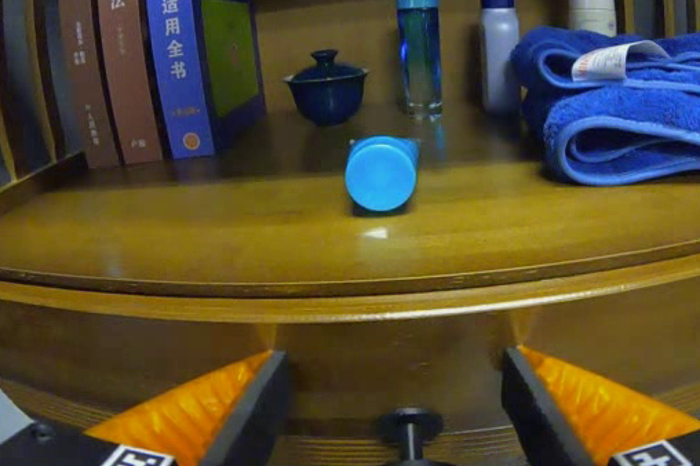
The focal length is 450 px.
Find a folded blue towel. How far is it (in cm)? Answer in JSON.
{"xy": [663, 105], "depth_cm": 18.7}
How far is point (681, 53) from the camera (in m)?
0.214
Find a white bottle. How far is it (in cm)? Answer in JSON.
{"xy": [499, 43], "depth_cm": 35.8}
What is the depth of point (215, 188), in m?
0.248
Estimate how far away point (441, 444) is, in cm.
14.3
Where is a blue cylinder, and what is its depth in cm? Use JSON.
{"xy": [382, 171], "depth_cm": 19.3}
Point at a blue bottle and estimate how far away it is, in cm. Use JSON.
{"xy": [416, 43], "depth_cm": 36.7}
